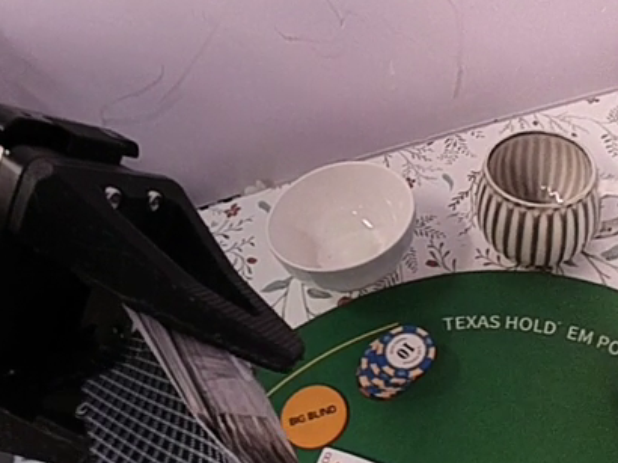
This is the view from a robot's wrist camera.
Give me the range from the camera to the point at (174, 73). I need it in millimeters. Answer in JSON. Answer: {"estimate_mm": 509}
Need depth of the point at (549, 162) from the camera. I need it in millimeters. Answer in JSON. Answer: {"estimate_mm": 385}
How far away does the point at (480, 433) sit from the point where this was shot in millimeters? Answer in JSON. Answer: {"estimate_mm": 310}
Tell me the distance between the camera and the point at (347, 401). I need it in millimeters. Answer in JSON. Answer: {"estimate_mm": 354}
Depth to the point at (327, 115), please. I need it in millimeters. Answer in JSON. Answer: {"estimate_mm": 563}
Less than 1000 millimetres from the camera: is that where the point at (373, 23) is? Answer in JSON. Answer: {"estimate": true}
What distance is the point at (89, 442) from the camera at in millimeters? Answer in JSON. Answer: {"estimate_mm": 123}
